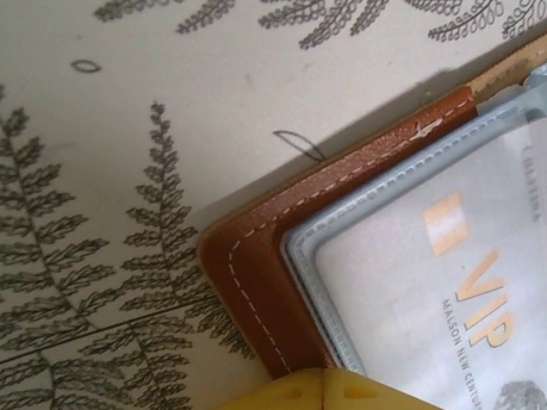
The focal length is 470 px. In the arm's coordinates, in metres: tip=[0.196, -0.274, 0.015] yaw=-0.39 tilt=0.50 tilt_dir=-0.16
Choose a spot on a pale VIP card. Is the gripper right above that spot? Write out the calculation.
Pale VIP card: at (447, 284)
Where the gripper would land: (311, 377)
Offset right in the image: about 0.027 m
Offset up in the image: about 0.020 m
Image right, in the arm's axes = (cos(yaw), sin(yaw)) = (cos(-0.39), sin(-0.39)) = (0.925, -0.380)
Image up, in the arm's axes = (-sin(yaw), cos(yaw)) = (0.380, 0.925)
Move = offset right * image right + offset up * image up = 0.027 * (0.925, -0.380) + 0.020 * (0.380, 0.925) = (0.033, 0.008) m
Target = tip + move = (0.196, -0.274) + (0.033, 0.008) = (0.229, -0.266) m
Length of the move = sqrt(0.033^2 + 0.008^2) = 0.034 m
Lined up (within 0.02 m)? 0.034 >= 0.02, so no
